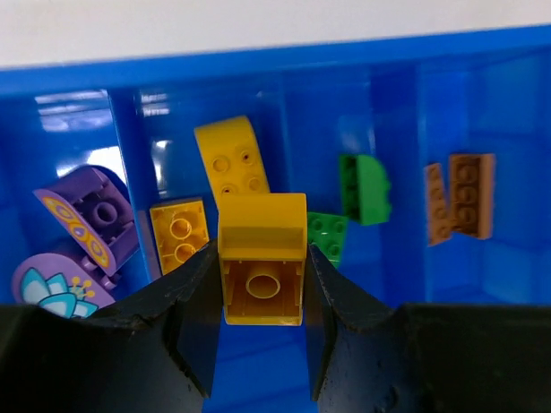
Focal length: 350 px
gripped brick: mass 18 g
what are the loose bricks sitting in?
a blue tray with compartments

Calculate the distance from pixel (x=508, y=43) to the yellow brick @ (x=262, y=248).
17 centimetres

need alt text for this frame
A black gripper holds a toy brick above a divided bin of bricks sorted by color.

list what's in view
Yellow, purple, green and brown toy bricks, a blue divided bin, black gripper fingers and a pale surface along the top.

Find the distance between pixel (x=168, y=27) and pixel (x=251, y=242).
16 centimetres

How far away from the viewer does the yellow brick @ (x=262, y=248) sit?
13 centimetres

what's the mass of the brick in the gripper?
18 g

